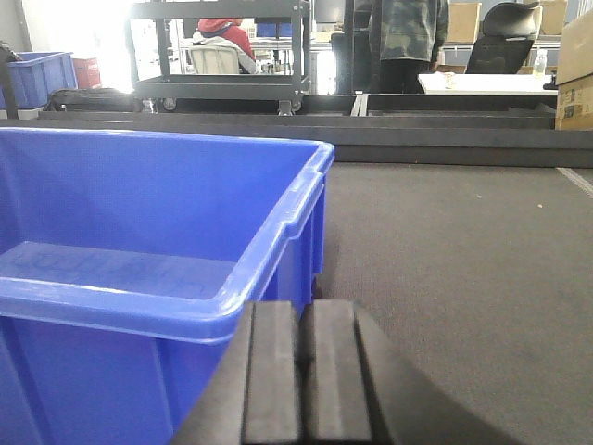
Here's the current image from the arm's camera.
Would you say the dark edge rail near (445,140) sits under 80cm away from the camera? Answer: no
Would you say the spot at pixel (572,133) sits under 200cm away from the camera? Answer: yes
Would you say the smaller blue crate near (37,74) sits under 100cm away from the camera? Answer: no
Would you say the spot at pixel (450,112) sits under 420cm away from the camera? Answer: yes
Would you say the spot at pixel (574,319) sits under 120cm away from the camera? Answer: yes
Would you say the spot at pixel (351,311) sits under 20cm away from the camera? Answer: yes
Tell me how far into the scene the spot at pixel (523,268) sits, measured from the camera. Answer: about 60.8cm
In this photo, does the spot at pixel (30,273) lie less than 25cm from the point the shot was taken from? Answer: no
